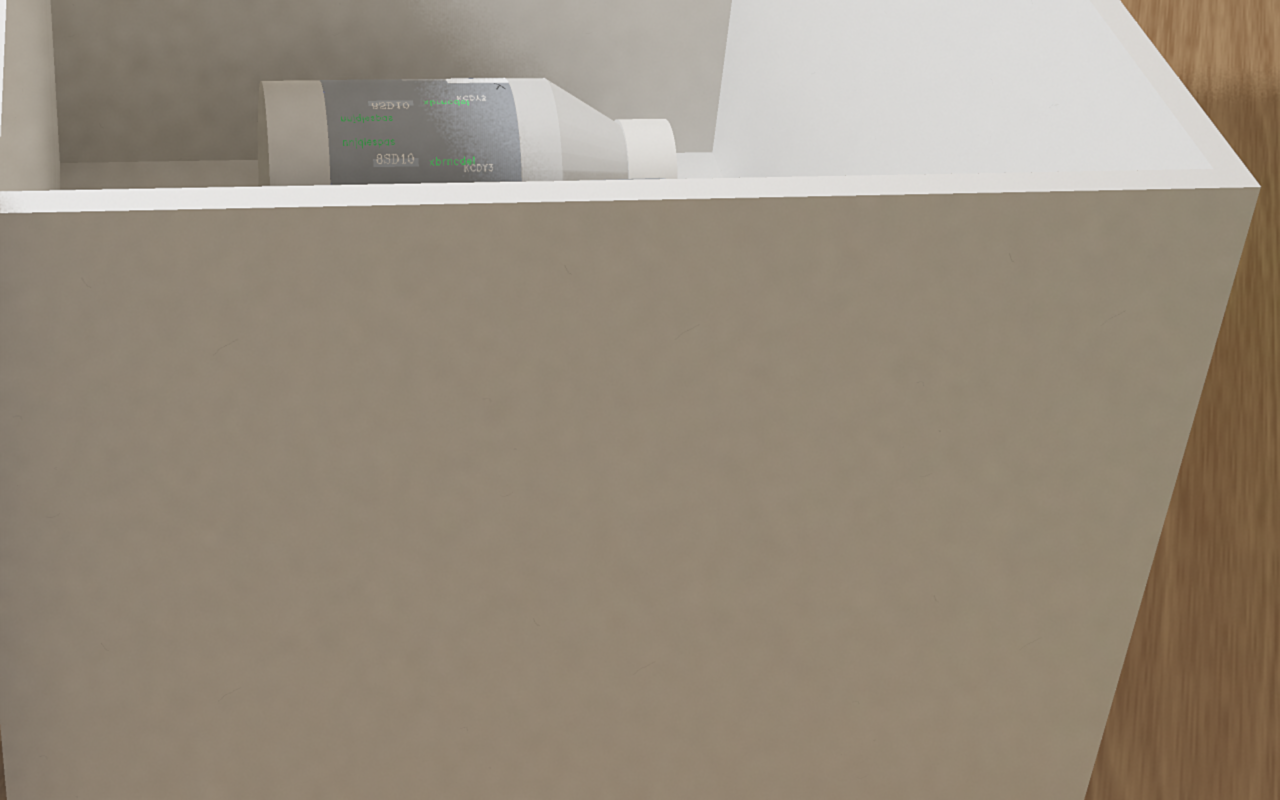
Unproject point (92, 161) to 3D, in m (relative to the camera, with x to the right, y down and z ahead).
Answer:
(-0.154, -0.067, 0.666)

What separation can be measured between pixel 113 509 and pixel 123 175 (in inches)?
12.13

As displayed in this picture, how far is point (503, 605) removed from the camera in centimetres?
39.9

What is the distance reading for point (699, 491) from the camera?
0.392 meters

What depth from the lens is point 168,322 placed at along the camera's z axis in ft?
1.156

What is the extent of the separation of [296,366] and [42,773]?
93 mm

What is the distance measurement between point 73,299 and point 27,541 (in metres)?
0.046

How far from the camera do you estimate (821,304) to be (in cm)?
37.4

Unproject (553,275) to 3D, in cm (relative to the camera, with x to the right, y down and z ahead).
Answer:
(-1.3, -1.9, 36.1)

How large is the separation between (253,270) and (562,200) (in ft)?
0.154

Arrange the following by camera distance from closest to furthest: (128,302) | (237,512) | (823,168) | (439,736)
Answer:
(128,302) < (237,512) < (439,736) < (823,168)

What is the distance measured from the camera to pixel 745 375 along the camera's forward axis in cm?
37.9

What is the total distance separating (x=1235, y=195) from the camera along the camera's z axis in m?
0.376

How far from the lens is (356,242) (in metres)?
0.350

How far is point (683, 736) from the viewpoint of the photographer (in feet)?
1.397

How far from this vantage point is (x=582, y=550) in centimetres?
39.5

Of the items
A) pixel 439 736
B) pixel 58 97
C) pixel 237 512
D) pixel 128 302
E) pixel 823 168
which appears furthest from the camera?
pixel 58 97

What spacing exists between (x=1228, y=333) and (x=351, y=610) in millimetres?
341

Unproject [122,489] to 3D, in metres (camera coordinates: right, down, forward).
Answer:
(-0.081, 0.014, 0.369)

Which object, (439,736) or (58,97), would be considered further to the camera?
(58,97)

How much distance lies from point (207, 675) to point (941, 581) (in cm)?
12.7

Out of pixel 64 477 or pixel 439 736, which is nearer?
pixel 64 477

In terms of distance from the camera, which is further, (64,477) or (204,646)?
(204,646)
